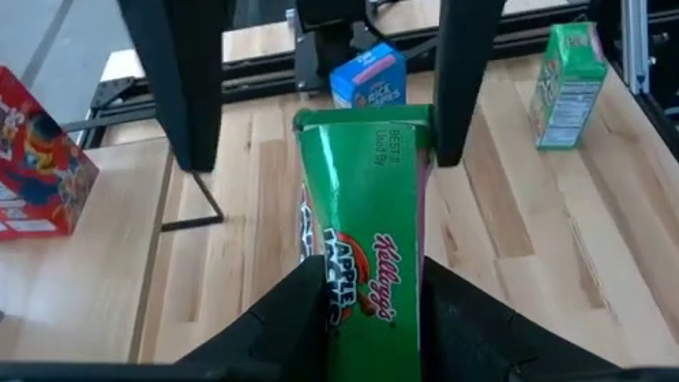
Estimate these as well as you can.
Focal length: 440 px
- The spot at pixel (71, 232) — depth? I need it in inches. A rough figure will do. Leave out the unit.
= 14
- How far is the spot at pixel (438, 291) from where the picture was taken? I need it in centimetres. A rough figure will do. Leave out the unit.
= 8
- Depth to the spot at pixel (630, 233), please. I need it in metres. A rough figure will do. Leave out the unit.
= 0.45
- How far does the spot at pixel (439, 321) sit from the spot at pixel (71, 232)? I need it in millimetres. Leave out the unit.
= 370
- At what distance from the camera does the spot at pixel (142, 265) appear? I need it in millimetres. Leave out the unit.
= 337
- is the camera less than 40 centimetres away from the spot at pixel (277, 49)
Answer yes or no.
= No.
